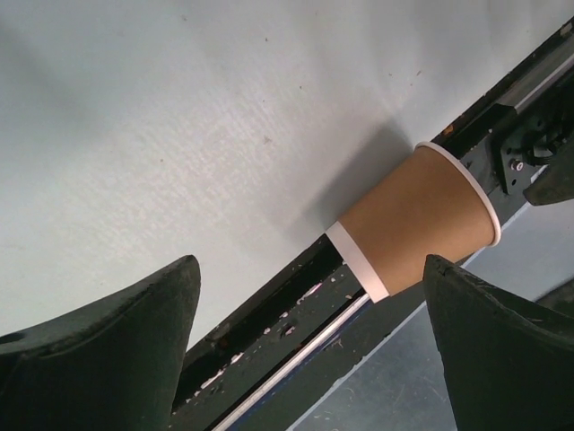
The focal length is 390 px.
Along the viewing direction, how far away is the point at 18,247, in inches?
From the viewpoint of this photo, the point at 18,247 is 7.8in away.
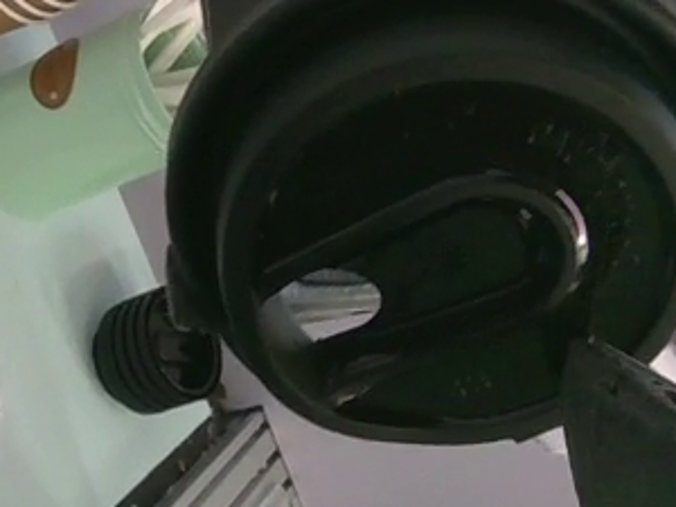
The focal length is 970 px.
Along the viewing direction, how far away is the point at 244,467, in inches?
From the viewpoint of this photo, the point at 244,467 is 33.8in away.
